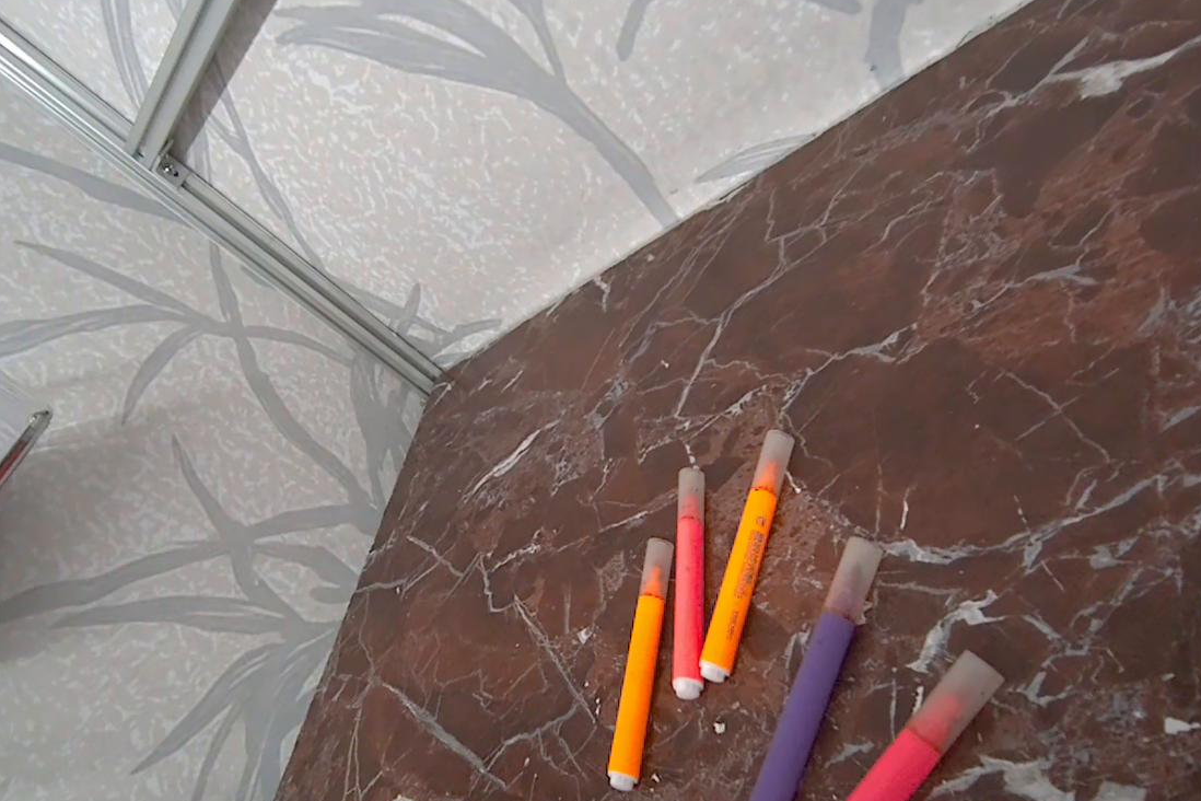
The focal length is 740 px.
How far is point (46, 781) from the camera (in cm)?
63.3
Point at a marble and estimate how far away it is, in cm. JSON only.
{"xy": [1150, 314], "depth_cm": 30.1}
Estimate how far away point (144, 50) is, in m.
0.701
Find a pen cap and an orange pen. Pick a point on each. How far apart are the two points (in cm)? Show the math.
Pen cap: at (968, 683), depth ≈ 27.4 cm
Orange pen: at (625, 765), depth ≈ 37.5 cm
Offset across the image ≈ 13.0 cm
Depth offset = 37.5 − 27.4 = 10.1 cm
Total distance = √(offset across the image² + depth offset²) = √(13.0² + 10.1²) = 16.5 cm
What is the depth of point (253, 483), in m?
0.803
